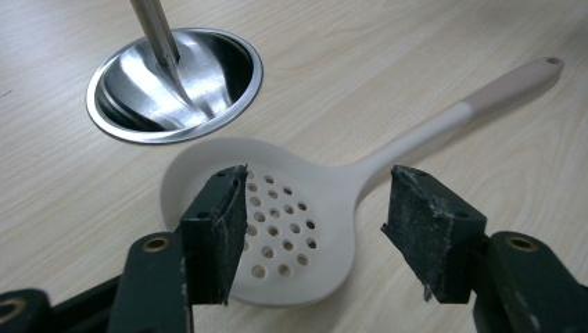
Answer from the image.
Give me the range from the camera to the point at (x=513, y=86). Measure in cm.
roughly 24.6 centimetres
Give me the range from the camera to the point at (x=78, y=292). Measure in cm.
roughly 16.1 centimetres
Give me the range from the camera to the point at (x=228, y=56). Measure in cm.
roughly 27.1 centimetres
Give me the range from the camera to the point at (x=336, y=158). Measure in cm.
roughly 21.2 centimetres
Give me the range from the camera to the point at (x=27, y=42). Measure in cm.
roughly 28.3 centimetres
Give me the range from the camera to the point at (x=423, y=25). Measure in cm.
roughly 31.1 centimetres
